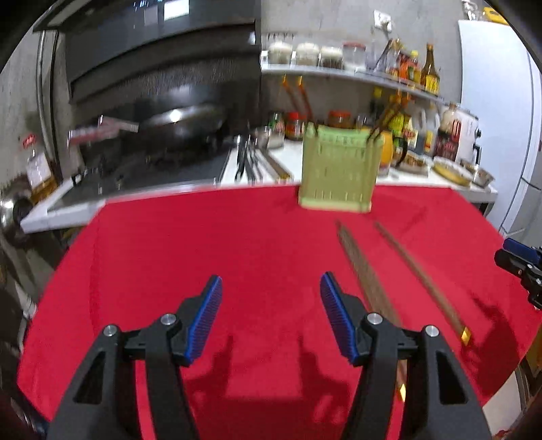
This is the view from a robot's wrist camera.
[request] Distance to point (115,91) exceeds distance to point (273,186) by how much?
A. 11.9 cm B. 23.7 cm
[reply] A
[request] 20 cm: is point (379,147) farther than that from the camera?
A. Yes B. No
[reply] A
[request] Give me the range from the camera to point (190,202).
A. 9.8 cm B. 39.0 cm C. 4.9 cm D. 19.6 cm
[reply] B
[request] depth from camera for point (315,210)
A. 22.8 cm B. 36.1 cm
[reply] B
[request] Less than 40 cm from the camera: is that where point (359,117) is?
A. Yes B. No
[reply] B
